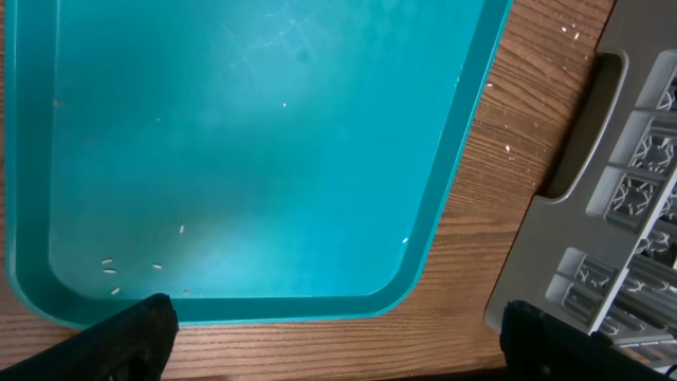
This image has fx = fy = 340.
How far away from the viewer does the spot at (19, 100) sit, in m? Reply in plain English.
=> Estimated at 0.177 metres.
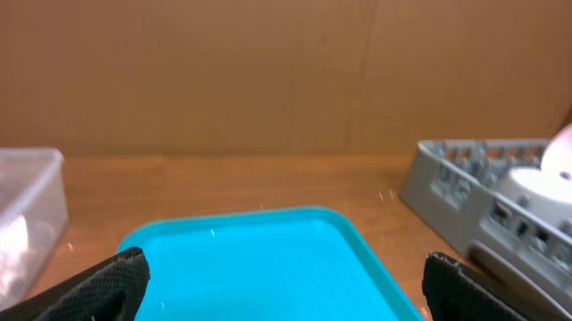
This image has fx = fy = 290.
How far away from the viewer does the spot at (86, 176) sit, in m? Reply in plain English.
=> Estimated at 0.490 metres.
